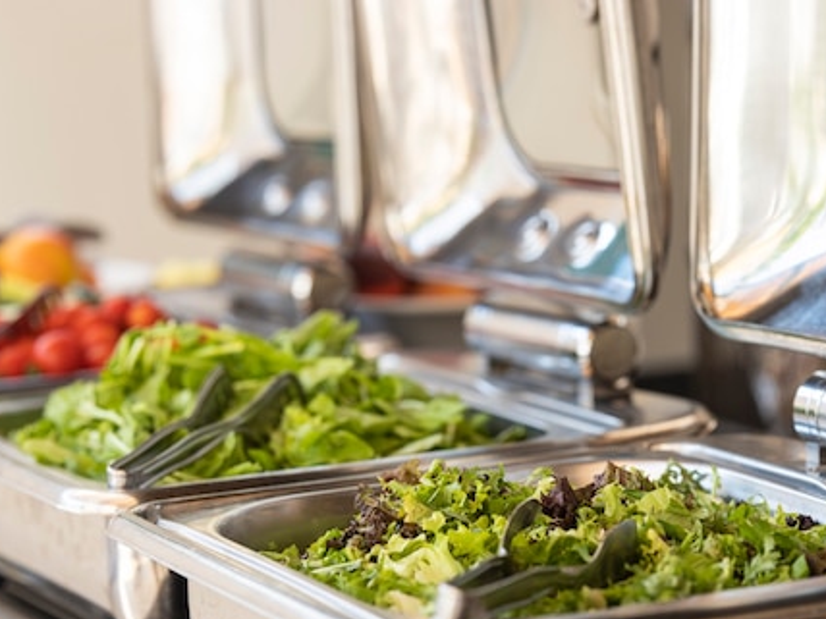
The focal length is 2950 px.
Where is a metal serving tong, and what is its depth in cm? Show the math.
Position in the image: (529, 583)
Opposite edges: (437, 606), (639, 540)
Apparent size = sqrt((639 - 437)^2 + (606 - 540)^2) = 213 px
Physical size: about 10.4 cm
Depth = focal length * physical size / apparent size = 2950 * 10.4 / 213 = 144.0 cm
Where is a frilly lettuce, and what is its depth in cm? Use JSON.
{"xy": [568, 531], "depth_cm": 156.1}
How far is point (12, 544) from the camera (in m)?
1.96
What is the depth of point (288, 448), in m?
1.92
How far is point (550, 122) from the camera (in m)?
2.13
